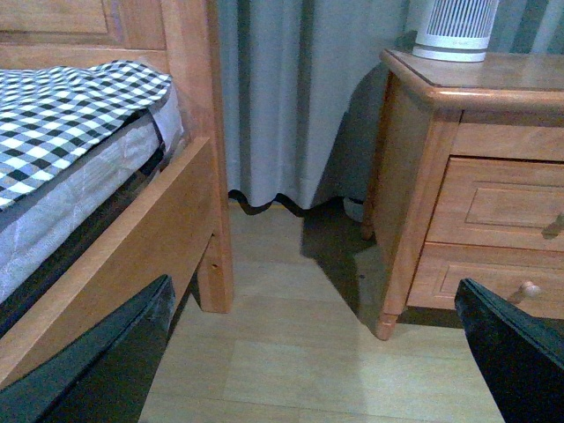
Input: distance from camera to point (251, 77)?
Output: Approx. 33.3 in.
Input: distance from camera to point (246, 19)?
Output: Approx. 31.4 in.
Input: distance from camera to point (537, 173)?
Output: Approx. 18.5 in.
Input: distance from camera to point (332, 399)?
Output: Approx. 23.1 in.
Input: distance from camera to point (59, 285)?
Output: Approx. 9.9 in.
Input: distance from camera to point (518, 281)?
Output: Approx. 22.2 in.
